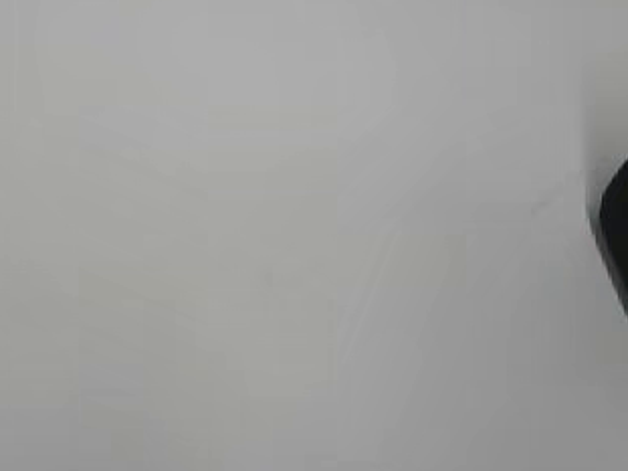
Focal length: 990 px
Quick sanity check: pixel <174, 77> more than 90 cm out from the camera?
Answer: no
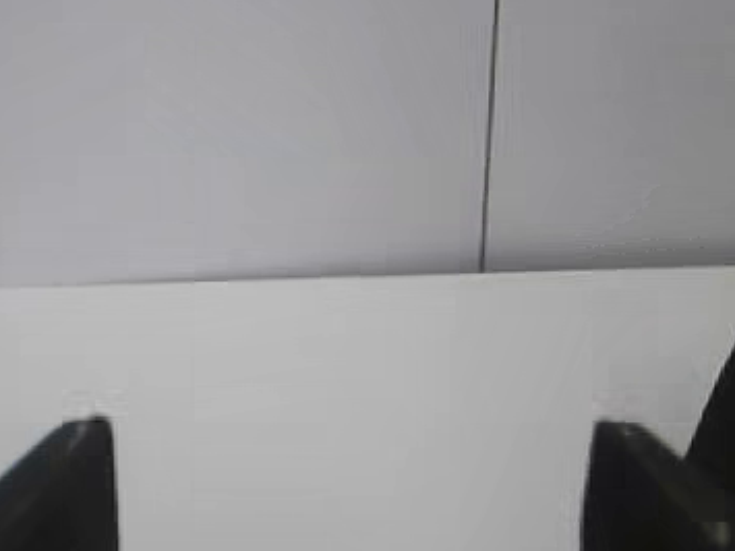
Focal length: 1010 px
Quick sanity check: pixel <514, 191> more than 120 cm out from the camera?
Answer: no
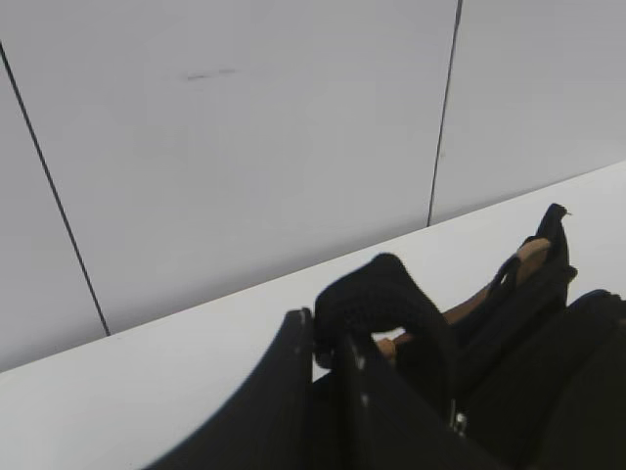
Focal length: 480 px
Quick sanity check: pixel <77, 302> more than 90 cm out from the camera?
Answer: no
